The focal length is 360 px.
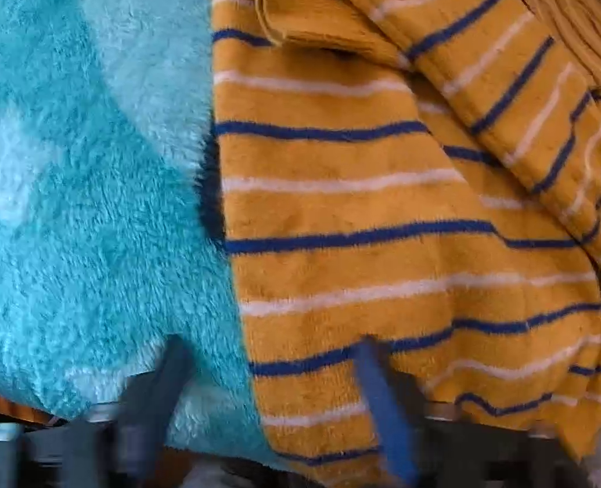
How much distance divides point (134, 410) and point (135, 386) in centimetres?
1.1

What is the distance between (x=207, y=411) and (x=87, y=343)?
0.151 ft

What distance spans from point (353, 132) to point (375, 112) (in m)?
0.013

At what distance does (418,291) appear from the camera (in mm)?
110

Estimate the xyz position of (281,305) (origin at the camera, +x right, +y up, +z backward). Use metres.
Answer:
(-0.005, -0.018, -0.101)

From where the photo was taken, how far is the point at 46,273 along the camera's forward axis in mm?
99

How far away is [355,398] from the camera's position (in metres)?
0.098

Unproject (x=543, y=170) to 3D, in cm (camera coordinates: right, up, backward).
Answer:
(10.6, 3.2, -12.7)

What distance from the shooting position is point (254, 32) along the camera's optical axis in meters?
0.111

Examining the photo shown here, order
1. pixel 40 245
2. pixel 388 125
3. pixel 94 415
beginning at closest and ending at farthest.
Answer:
pixel 94 415 → pixel 40 245 → pixel 388 125

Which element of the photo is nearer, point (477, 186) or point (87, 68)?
point (87, 68)

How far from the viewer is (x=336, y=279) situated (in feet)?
0.353

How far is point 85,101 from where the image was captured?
4.18 inches

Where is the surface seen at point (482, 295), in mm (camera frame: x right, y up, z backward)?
(63, -18, -112)

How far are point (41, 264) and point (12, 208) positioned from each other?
0.96 inches

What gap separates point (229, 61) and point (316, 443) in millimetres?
125

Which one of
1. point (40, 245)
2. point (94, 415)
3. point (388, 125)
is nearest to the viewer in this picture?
point (94, 415)

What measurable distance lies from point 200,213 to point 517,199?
0.446 ft

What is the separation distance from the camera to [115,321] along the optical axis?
10.4 centimetres

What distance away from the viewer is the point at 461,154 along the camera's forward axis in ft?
0.449

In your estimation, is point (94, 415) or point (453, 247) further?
point (453, 247)

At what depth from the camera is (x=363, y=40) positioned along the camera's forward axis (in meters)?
0.114

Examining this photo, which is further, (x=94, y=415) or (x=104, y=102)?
(x=104, y=102)
